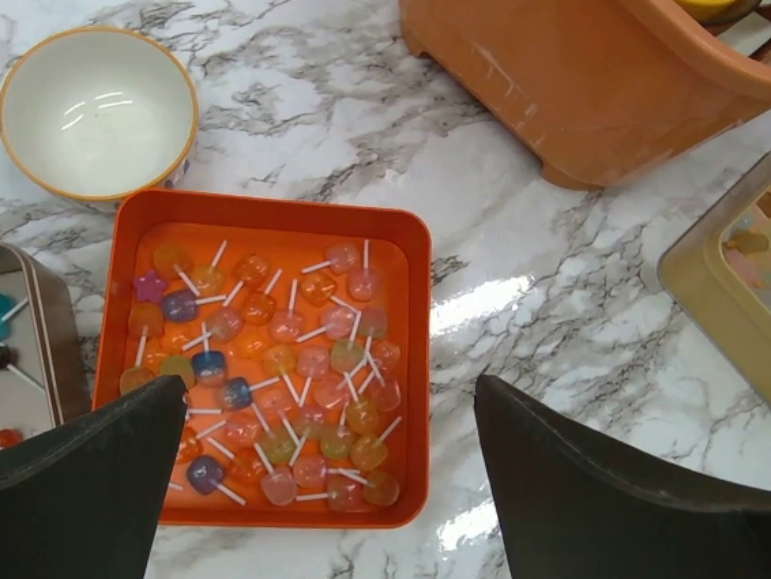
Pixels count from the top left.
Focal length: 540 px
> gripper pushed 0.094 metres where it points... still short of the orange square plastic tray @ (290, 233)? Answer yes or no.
yes
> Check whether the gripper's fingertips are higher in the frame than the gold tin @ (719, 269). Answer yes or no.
no
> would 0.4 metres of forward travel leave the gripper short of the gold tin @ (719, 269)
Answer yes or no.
no
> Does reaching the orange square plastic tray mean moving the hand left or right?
left
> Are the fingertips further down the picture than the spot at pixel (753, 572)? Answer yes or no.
no
